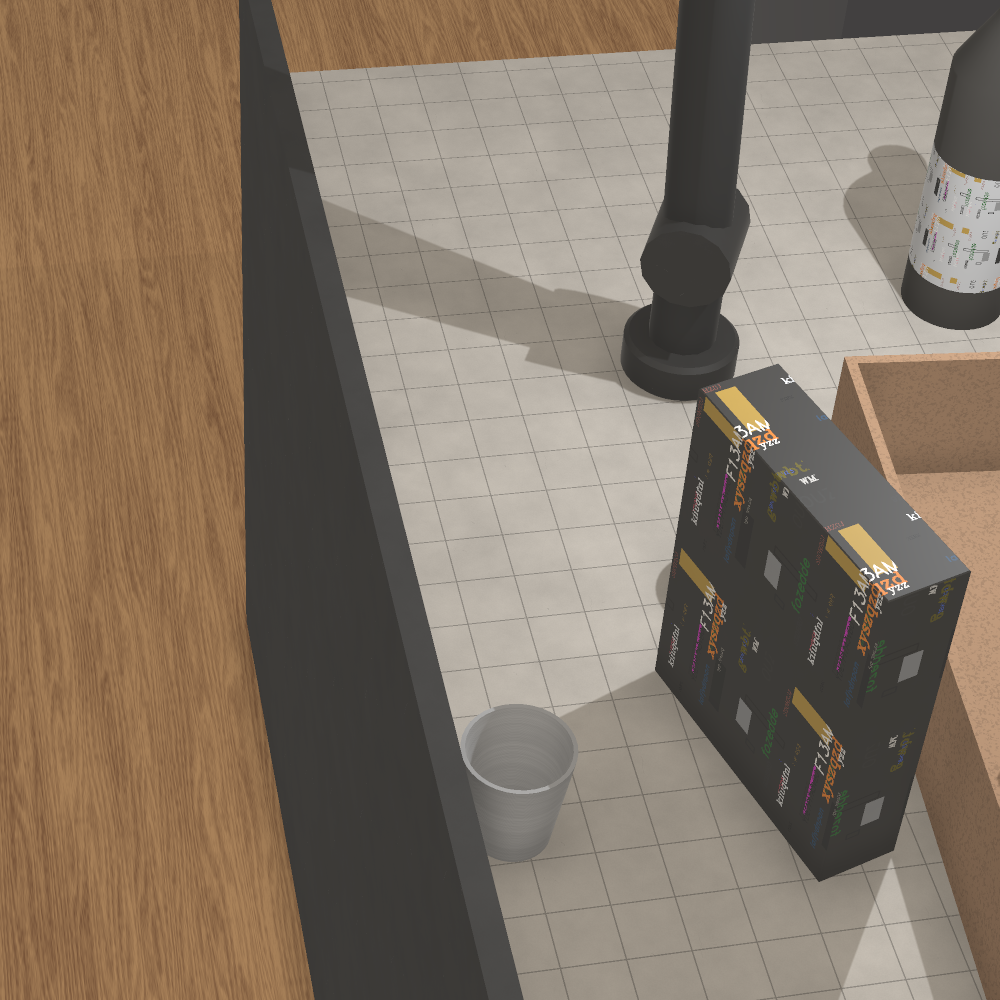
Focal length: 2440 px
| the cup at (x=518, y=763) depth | 1.64 m |
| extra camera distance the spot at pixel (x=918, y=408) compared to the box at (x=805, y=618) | 0.34 m |
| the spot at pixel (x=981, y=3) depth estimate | 3.22 m |
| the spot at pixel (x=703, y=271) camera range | 1.89 m |
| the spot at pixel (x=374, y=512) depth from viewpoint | 1.69 m |
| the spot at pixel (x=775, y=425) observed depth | 1.55 m |
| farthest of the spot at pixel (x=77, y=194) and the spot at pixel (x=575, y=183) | The spot at pixel (x=77, y=194) |
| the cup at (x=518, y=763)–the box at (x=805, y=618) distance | 0.23 m |
